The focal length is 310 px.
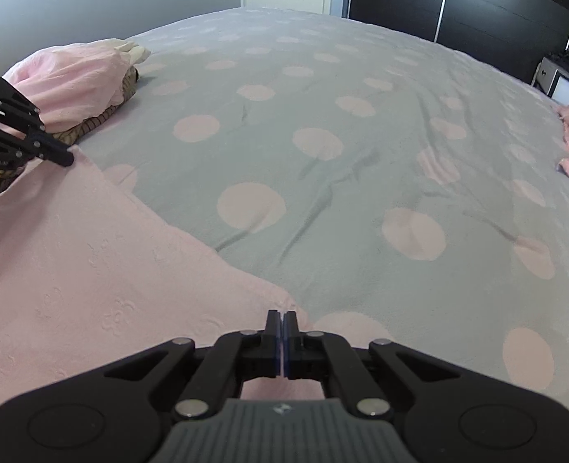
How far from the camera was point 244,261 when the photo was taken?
0.265 m

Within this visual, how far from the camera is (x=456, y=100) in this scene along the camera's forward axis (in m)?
0.560

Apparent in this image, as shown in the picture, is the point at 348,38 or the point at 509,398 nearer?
the point at 509,398

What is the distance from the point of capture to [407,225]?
301mm

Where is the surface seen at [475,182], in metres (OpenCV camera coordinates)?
(0.262, -0.070, 0.363)

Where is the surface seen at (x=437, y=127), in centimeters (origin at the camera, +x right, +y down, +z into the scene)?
(25.8, -17.8, 45.8)

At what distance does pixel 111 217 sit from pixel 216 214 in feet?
0.346

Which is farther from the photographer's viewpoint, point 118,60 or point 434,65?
point 434,65

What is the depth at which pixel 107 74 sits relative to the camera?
38.0 centimetres

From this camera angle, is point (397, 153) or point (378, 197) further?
point (397, 153)

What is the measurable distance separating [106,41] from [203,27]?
2.091 ft

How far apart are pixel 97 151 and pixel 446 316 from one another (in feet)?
1.533

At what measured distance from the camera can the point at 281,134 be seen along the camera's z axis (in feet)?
1.324

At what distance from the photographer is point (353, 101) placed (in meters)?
0.491

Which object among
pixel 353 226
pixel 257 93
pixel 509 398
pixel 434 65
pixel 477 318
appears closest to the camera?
pixel 509 398

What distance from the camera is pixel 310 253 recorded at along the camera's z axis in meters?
0.273

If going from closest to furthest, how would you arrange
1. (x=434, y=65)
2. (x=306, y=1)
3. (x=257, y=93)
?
(x=257, y=93), (x=434, y=65), (x=306, y=1)

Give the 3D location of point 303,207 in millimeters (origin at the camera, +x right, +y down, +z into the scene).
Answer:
(19, -24, 311)

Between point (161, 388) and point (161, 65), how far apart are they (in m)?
0.761

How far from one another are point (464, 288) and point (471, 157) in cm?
25.9

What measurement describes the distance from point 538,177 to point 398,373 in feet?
1.796

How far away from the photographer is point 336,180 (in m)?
0.342

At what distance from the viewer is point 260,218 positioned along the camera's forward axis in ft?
0.982
